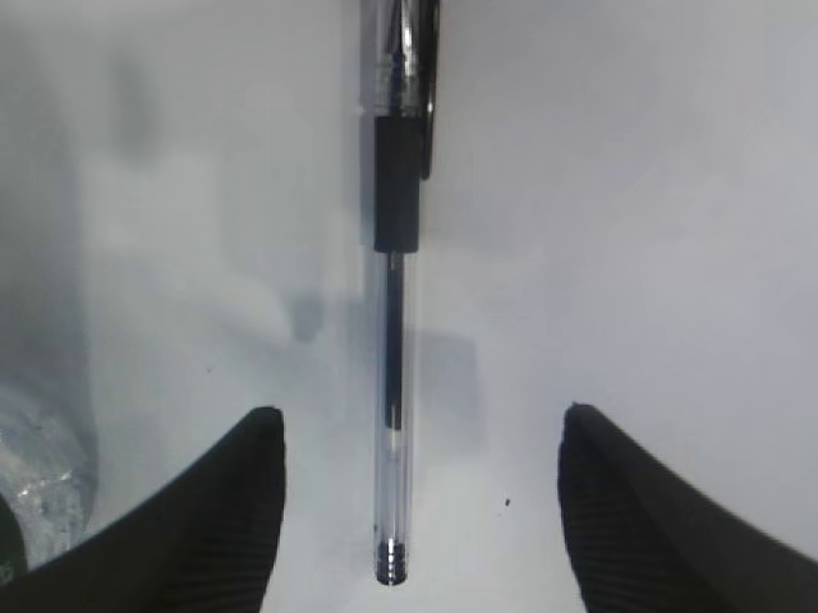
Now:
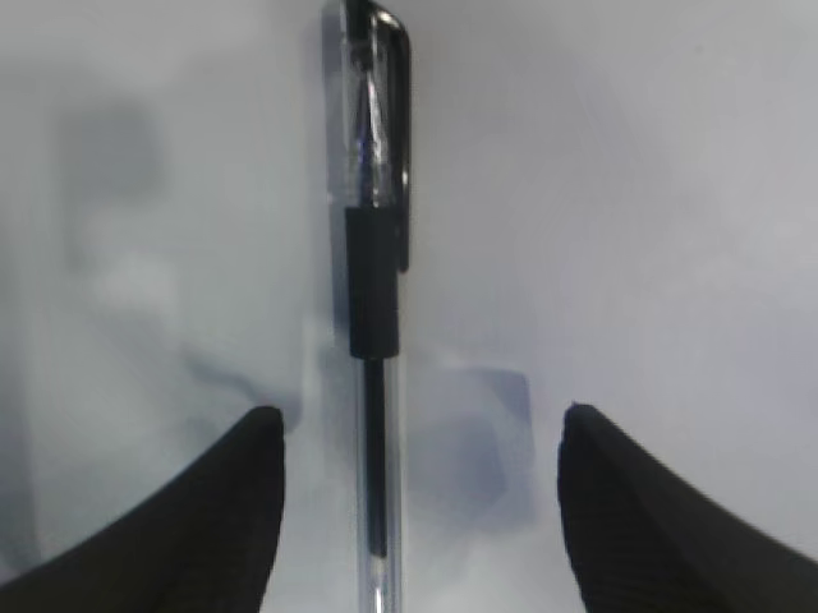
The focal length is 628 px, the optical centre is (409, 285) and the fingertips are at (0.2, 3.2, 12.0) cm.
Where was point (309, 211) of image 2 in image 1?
[341, 121]
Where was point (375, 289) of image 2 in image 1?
[399, 195]
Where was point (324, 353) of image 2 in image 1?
[349, 244]
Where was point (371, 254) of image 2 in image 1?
[397, 161]
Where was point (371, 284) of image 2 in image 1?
[395, 190]
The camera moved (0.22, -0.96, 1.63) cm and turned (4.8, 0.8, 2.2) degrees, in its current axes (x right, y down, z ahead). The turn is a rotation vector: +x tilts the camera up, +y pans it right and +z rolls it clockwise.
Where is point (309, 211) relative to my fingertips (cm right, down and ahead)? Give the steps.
Match in image 1: (341, 121)
Lens distortion: small
Without the rotation = (341, 121) rotated by (-4.8, -0.8, -2.2) degrees = (328, 179)
Parallax in y = 179 - 211 = -32 px
Pixels from centre = 179 - 285 = -106 px
Depth = (focal length * move down - pixels from centre * move ahead) / parallax = (628 * (-0.96) - (-106) * 1.63) / (-32) = (-602.88 - (-172.78)) / (-32) = -430.1 / (-32) = 13.4 cm
Right of the camera = (x - centre x) * depth / focal length = (309 - 409) * 13.4 / 628 = -2.1 cm
Down from the camera = (y - centre y) * depth / focal length = (211 - 285) * 13.4 / 628 = -1.6 cm
From the fingertips = (right, down, depth) - fingertips = (-2.1, -1.6, 13.4) - (0.2, 3.2, 12.0) = (-2.3, -4.8, 1.4) cm
Between the fingers? no
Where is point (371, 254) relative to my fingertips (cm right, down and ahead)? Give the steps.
Match in image 1: (397, 161)
Lens distortion: small
Without the rotation = (397, 161) rotated by (-4.8, -0.8, -2.2) degrees = (385, 216)
Parallax in y = 216 - 254 = -38 px
Pixels from centre = 216 - 285 = -69 px
Depth = (focal length * move down - pixels from centre * move ahead) / parallax = (628 * (-0.96) - (-69) * 1.63) / (-38) = (-602.88 - (-112.47)) / (-38) = -490.41 / (-38) = 12.9 cm
Right of the camera = (x - centre x) * depth / focal length = (371 - 409) * 12.9 / 628 = -0.8 cm
Down from the camera = (y - centre y) * depth / focal length = (254 - 285) * 12.9 / 628 = -0.6 cm
From the fingertips = (right, down, depth) - fingertips = (-0.8, -0.6, 12.9) - (0.2, 3.2, 12.0) = (-1.0, -3.8, 0.9) cm
Between the fingers? no
